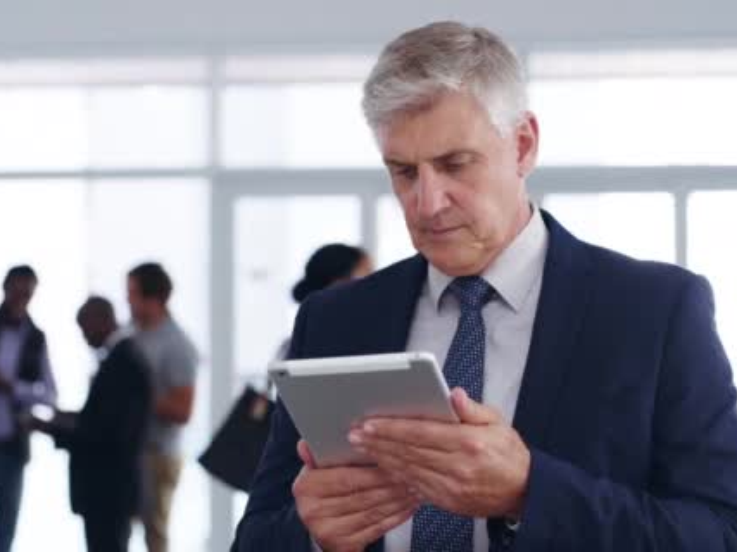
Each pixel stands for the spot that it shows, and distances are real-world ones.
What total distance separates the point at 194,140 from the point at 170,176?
0.27 metres

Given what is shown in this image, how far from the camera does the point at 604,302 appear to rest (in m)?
1.95

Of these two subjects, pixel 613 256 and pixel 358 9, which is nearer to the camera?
pixel 613 256

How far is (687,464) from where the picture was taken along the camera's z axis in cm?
186

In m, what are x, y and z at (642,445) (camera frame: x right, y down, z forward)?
(0.31, 0.19, 1.87)

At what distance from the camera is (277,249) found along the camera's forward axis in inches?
408

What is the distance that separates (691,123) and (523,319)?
8.50m

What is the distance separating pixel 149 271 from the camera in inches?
274

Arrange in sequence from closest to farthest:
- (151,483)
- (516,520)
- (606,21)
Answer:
(516,520) < (151,483) < (606,21)

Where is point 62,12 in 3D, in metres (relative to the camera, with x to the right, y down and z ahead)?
(-1.92, -1.65, 10.47)

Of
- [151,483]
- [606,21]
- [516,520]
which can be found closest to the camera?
[516,520]

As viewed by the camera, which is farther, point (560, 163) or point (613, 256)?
point (560, 163)

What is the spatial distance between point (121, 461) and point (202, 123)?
4.23 meters

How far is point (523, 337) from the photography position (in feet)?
6.56

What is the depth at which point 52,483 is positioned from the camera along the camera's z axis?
1028 cm

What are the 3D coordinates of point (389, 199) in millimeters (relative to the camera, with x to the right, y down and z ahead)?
(129, -478, 10367)

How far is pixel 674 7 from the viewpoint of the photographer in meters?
10.1

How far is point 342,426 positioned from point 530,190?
8.46 meters

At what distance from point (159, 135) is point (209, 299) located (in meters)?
1.09

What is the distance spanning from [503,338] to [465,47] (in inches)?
13.9

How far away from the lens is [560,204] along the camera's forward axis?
10.2 m

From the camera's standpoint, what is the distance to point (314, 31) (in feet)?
34.2
